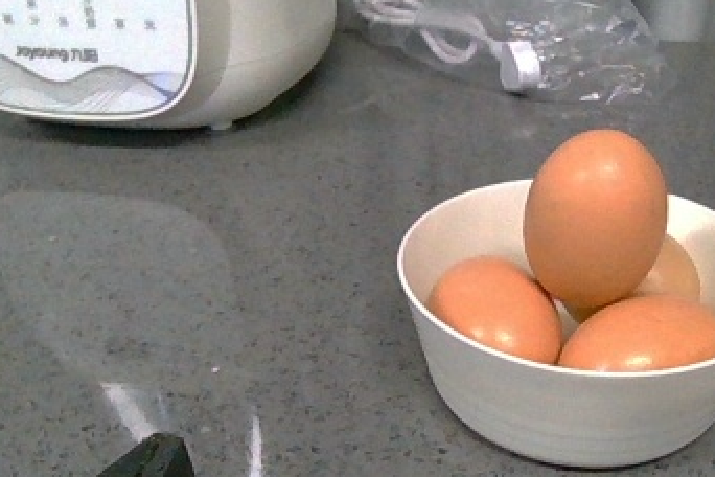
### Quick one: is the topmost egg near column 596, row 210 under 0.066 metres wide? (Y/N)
Y.

